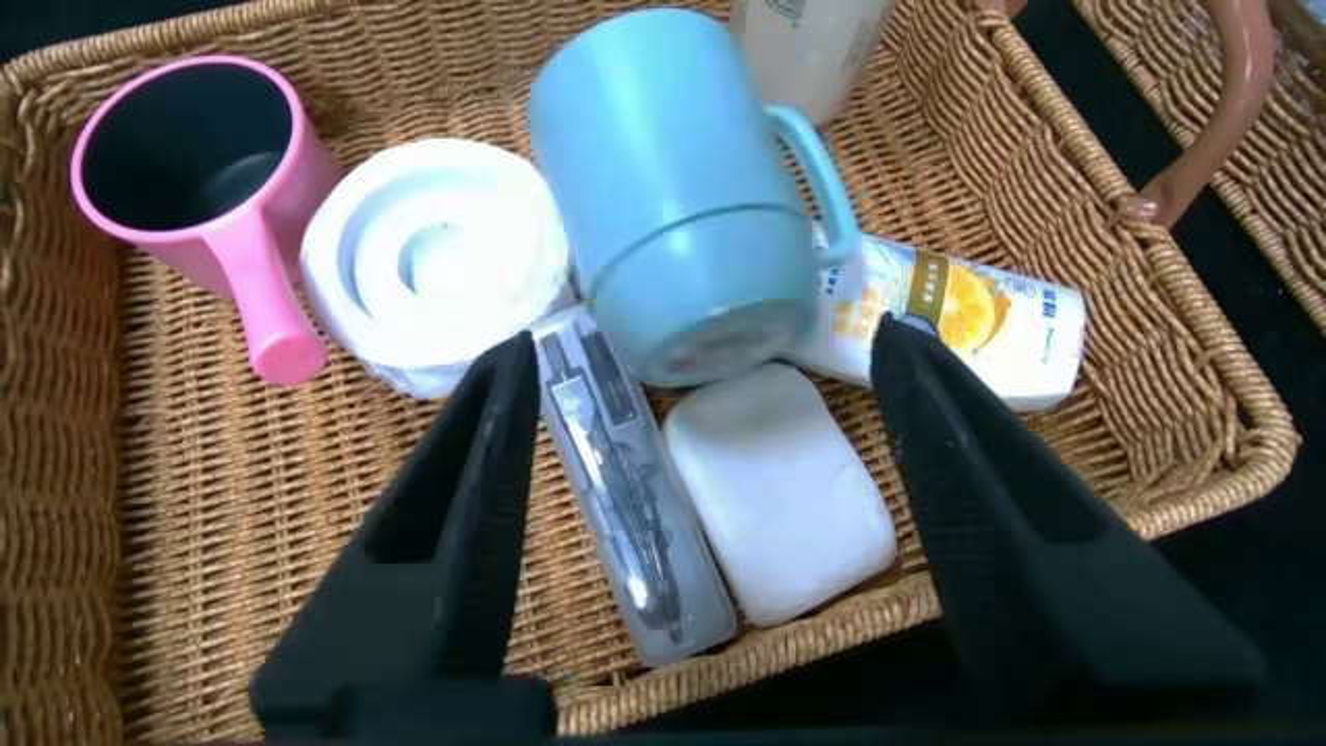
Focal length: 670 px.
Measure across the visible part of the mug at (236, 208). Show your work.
True span ≈ 7.6 cm
Endpoints: (179, 271), (311, 127)
Apparent span = √((311 − 179)² + (271 − 127)²) = 195 px
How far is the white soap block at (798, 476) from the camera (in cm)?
23.1
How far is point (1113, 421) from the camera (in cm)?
25.8
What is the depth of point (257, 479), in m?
0.263
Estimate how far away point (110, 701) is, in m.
0.226
